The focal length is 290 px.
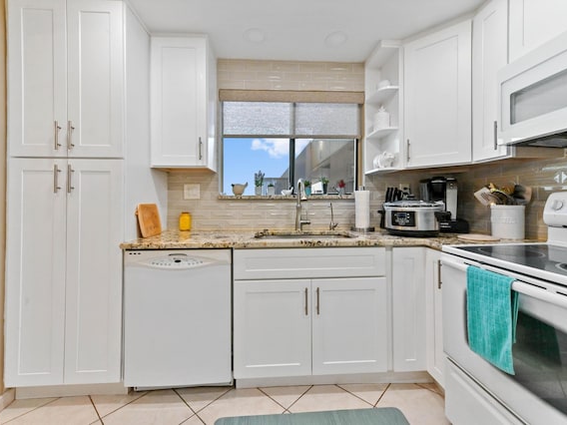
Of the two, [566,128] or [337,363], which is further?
[337,363]

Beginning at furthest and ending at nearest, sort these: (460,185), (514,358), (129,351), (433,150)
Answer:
(460,185) > (433,150) > (129,351) > (514,358)

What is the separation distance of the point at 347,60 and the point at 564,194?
1779mm

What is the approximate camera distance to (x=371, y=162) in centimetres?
246

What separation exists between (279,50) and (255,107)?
0.48m

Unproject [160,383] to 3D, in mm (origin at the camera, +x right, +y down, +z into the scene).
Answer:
(-719, 1000, 1679)

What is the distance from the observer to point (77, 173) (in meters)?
1.64

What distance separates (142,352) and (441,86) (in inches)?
99.7

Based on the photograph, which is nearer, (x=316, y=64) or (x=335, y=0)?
(x=335, y=0)

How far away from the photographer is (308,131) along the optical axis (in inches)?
99.8

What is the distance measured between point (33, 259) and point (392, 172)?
252 centimetres

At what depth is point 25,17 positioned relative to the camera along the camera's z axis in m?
1.61

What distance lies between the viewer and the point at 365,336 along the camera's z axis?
5.83 ft

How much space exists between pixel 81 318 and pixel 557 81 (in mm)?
2579

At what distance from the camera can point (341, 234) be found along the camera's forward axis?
2.26m

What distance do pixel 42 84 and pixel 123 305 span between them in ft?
4.40

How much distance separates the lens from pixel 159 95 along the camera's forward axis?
2023 mm

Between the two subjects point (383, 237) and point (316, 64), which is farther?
point (316, 64)

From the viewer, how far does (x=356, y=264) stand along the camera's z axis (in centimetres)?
177

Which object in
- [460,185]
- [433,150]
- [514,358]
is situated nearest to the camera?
[514,358]

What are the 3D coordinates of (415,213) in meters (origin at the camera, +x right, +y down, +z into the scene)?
(0.87, 0.01, 1.89)

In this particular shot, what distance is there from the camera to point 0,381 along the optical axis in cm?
160

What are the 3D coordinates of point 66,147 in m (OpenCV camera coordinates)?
(-1.24, -0.37, 1.64)
